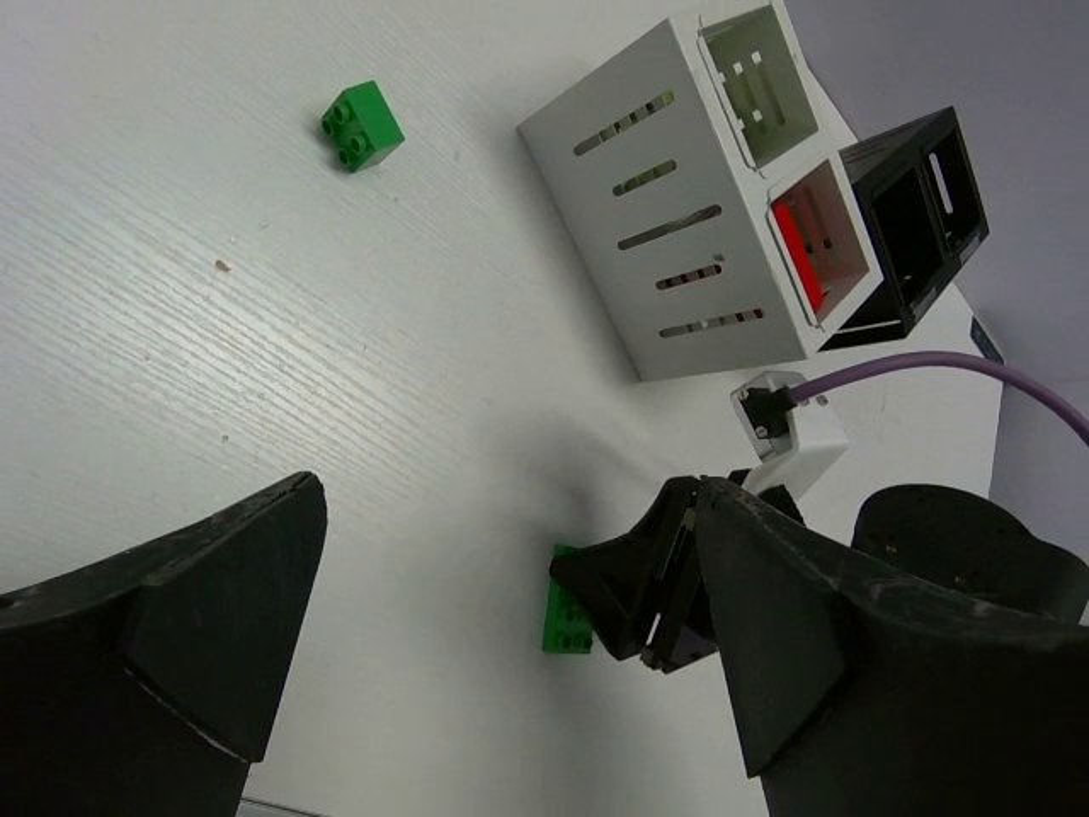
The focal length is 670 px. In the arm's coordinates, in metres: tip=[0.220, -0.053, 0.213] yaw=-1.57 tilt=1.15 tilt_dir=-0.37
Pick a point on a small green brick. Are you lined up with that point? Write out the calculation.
Small green brick: at (361, 126)
Where the gripper would land if it went straight down: (245, 496)
Error right in the picture ≈ 0.033 m
Error up in the picture ≈ 0.179 m
Picture right, in the arm's axes = (cos(yaw), sin(yaw)) = (cos(-1.57), sin(-1.57)) = (0.001, -1.000)
Picture up, in the arm's axes = (-sin(yaw), cos(yaw)) = (1.000, 0.001)
Move = error right * picture right + error up * picture up = 0.033 * (0.001, -1.000) + 0.179 * (1.000, 0.001) = (0.179, -0.033) m
Target = tip + move = (0.220, -0.053) + (0.179, -0.033) = (0.399, -0.086) m
Length of the move = sqrt(0.179^2 + (-0.033)^2) = 0.182 m
Lined up (within 0.02 m)? 0.182 >= 0.02, so no
